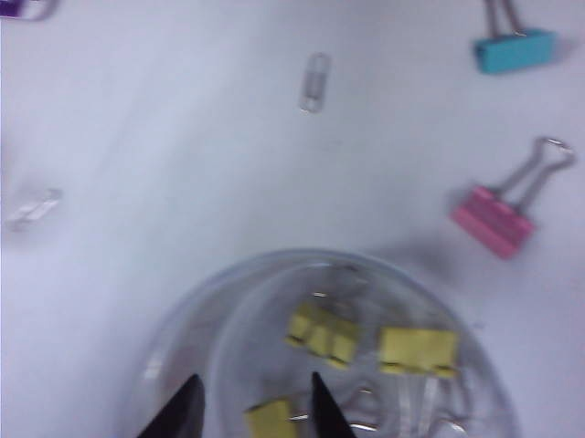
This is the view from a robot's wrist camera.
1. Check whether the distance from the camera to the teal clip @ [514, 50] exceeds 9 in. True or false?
false
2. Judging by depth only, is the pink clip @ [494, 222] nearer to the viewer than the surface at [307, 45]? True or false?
true
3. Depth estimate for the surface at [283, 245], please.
That's 17.6 cm.
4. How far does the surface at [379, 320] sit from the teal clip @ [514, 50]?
It comes to 11.6 cm.
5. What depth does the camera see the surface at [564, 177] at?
It's 15.7 cm away.
